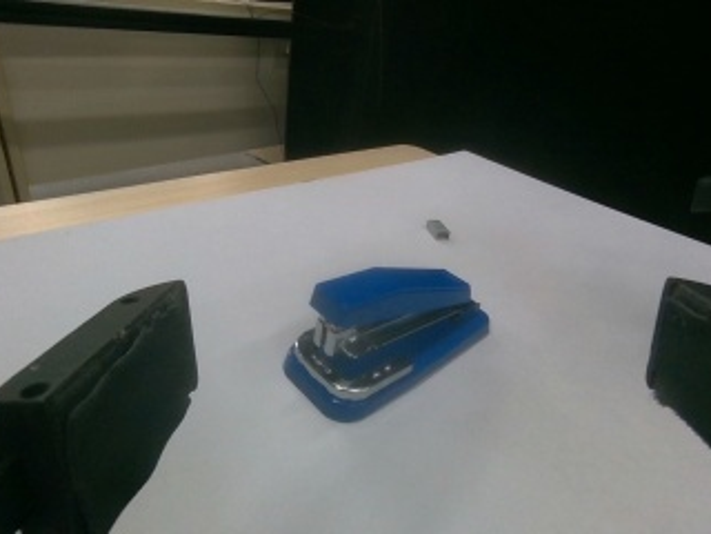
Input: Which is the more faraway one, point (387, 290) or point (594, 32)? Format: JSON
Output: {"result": "point (594, 32)"}
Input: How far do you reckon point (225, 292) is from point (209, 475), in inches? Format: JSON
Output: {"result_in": 5.4}
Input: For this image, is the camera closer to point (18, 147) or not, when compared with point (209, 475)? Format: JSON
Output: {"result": false}
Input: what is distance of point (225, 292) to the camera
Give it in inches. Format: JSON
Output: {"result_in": 12.6}
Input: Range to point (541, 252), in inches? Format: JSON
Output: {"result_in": 17.1}
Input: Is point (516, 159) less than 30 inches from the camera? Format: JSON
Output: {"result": false}
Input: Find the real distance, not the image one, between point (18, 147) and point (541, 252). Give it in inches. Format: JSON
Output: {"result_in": 54.7}
